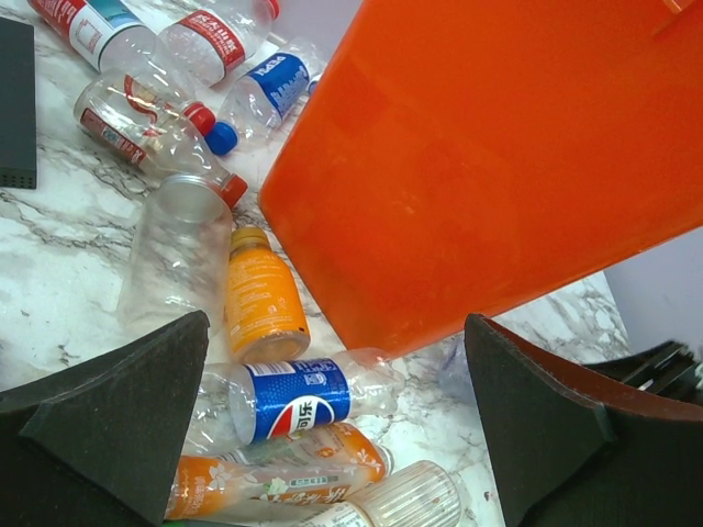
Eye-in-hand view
Input: Can you estimate how wide the orange juice bottle located at 267,323 actually is (cm)?
Output: 5
